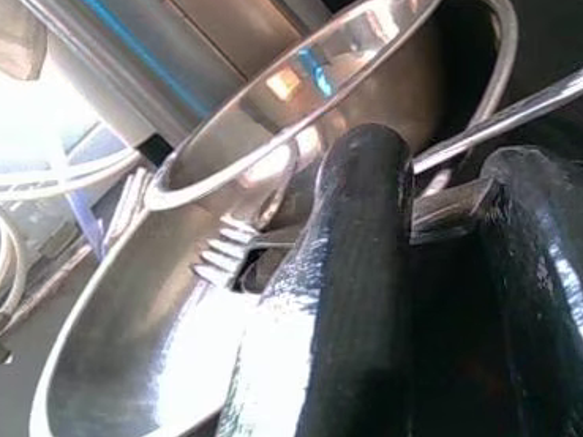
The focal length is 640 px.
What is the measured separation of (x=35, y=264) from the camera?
0.536m

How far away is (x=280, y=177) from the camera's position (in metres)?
0.178

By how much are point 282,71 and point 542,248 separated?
22.4 centimetres

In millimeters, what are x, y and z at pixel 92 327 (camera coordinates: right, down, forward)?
(-65, 35, 216)

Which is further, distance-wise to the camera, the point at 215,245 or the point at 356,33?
the point at 356,33

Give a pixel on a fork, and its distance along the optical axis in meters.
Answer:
[228, 251], 0.207 meters

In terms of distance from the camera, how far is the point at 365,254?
2.56 inches

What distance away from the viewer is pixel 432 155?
13.0 centimetres

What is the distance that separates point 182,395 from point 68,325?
50mm

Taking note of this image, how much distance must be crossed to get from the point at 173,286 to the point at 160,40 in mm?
124

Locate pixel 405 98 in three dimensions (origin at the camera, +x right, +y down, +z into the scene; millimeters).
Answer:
(32, -34, 168)

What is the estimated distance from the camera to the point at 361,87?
159 mm

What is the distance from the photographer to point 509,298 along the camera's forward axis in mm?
74

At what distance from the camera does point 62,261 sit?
509 mm

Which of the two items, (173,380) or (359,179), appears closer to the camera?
(359,179)

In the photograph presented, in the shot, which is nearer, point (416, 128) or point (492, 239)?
point (492, 239)

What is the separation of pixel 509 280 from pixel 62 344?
0.170 meters

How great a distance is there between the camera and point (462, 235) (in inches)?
4.07
